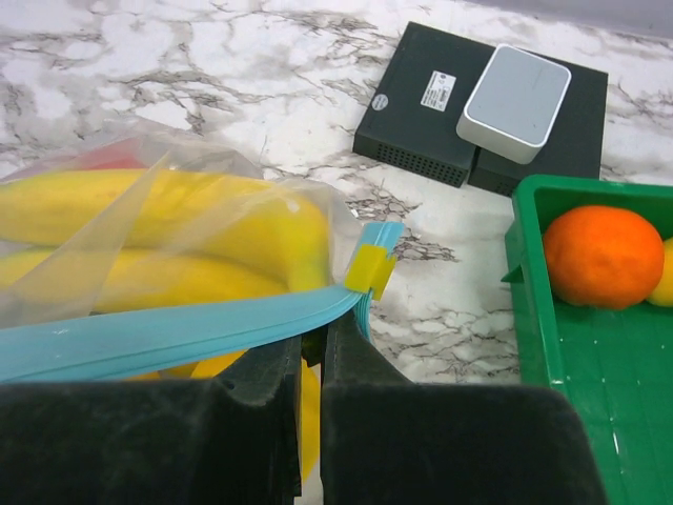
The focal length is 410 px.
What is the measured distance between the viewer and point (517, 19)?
459 mm

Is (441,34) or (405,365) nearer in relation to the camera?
(405,365)

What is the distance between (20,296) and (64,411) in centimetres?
17.9

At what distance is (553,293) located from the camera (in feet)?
0.972

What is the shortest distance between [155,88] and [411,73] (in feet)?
0.799

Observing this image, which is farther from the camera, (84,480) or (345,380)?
(345,380)

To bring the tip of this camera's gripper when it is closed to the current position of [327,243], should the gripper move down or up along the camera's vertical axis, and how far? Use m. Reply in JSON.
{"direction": "up", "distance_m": 0.024}

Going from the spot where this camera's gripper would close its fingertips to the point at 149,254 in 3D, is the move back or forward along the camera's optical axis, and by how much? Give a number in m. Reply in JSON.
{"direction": "forward", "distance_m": 0.024}

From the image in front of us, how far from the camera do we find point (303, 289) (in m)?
0.128

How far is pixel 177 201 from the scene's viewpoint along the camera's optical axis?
0.169m

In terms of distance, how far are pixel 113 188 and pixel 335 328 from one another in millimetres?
121

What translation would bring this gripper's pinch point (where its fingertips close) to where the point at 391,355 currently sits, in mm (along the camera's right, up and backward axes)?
(43, -51, -145)

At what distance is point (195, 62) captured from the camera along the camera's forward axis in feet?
1.337

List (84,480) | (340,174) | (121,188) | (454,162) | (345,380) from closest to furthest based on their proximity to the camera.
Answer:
(84,480) → (345,380) → (121,188) → (454,162) → (340,174)

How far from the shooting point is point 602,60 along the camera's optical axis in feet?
1.430

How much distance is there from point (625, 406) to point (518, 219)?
5.91 inches

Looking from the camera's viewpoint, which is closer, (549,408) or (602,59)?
(549,408)

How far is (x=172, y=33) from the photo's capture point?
1.393ft

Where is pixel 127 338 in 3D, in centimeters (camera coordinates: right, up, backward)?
(-4.1, -1.6, -7.9)

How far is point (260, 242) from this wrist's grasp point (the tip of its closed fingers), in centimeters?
3.5

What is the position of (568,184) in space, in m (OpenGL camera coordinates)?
(0.160, 0.050, -0.287)

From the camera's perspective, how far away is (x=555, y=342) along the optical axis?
0.238 m

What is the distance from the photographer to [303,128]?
377 millimetres

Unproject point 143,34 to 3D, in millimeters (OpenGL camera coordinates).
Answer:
(-203, 229, -422)

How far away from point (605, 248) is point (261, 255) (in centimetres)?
22.1

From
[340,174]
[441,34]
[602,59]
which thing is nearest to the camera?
[340,174]

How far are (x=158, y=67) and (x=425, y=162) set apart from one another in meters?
0.279
